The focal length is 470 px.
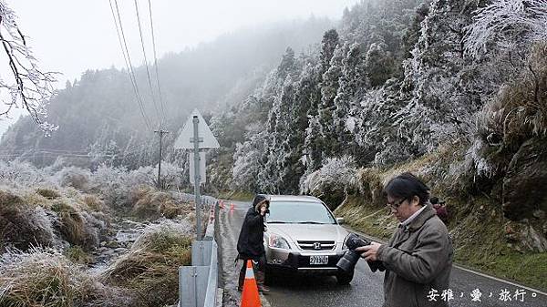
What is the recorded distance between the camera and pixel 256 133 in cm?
7669

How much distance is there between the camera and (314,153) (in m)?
38.5

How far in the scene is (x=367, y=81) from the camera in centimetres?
3628

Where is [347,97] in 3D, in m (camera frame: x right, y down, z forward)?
(5.81, -4.42, 36.69)

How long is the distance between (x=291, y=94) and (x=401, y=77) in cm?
2180

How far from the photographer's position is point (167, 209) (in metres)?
28.2

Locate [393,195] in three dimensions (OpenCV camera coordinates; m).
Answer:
(0.72, 0.25, 2.82)

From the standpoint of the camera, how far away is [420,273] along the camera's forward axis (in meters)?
2.61

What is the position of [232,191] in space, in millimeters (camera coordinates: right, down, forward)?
(-6769, 6248, 76562)

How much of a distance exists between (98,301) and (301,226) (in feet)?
12.3

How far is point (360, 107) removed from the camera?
35.2 m

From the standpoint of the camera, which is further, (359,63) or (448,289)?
(359,63)

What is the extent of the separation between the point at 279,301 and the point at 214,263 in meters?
1.95

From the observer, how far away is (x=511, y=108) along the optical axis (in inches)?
454

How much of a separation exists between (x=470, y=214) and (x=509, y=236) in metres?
2.33

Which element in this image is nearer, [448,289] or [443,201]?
[448,289]

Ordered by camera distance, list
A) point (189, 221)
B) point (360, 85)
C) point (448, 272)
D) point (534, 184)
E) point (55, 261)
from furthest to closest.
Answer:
point (360, 85), point (189, 221), point (534, 184), point (55, 261), point (448, 272)

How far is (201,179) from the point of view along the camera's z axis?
24.0 ft

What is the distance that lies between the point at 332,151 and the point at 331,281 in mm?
28361

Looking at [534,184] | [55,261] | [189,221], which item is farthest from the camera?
[189,221]

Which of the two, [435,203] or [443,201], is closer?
[435,203]

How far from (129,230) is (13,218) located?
9439 millimetres

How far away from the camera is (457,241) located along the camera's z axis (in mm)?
12062
